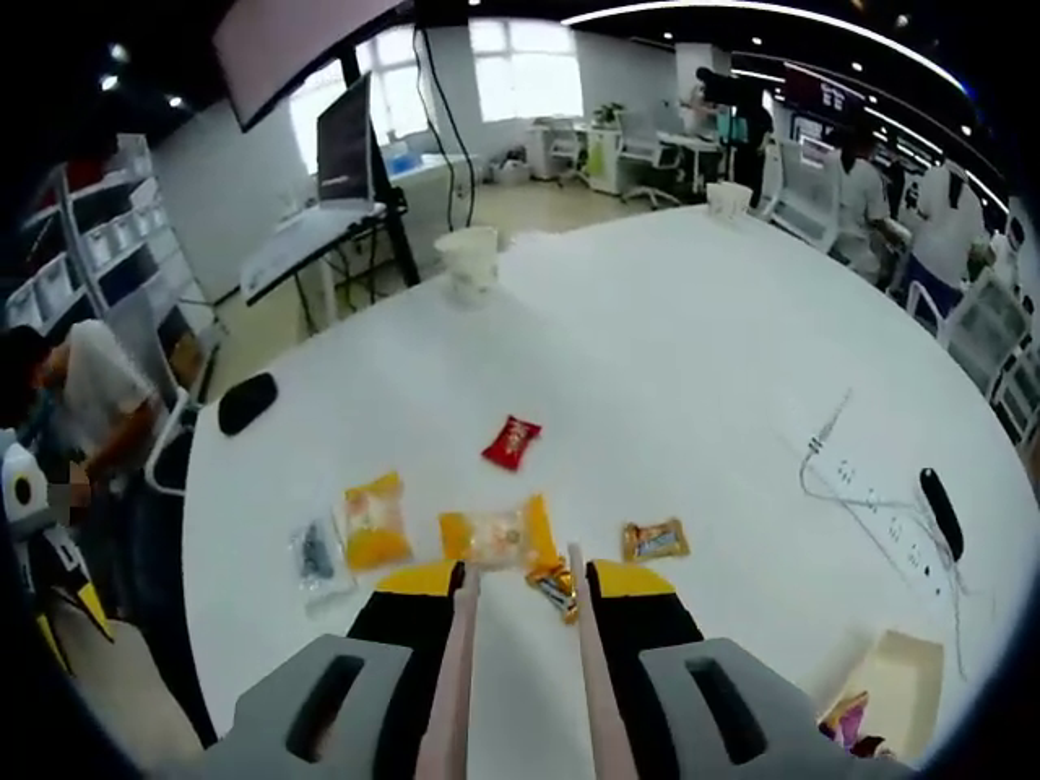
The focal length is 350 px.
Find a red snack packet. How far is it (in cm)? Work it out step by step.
Position in the image: (511, 442)
Edges: (498, 463), (524, 420)
Size in pixels = sqrt((524 - 498)^2 + (463 - 420)^2) = 50 px
Real size: about 3.9 cm
Depth = focal length * real size / size in pixels = 350 * 3.9 / 50 = 27.3 cm
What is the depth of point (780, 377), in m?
0.282
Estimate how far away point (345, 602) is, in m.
0.189
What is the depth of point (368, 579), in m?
0.201
